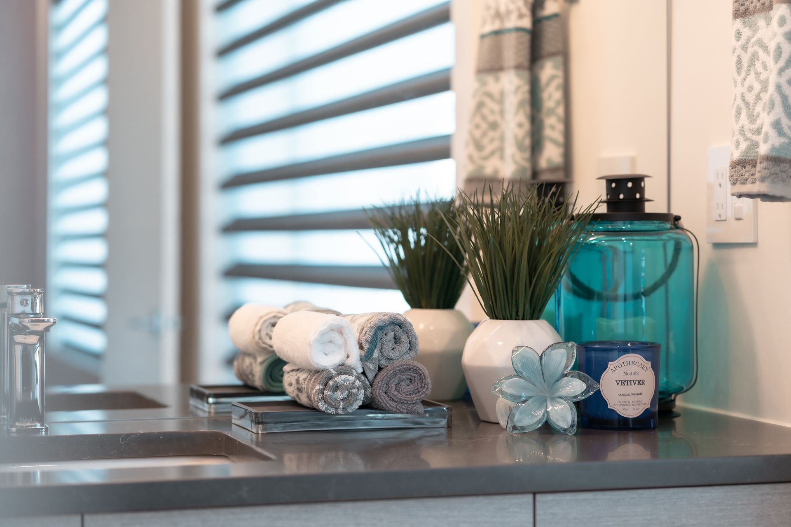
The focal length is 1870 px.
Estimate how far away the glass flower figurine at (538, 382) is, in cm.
195.2
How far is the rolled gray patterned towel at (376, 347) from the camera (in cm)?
199.7
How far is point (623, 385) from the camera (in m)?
1.974
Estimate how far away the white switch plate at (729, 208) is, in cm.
210.9
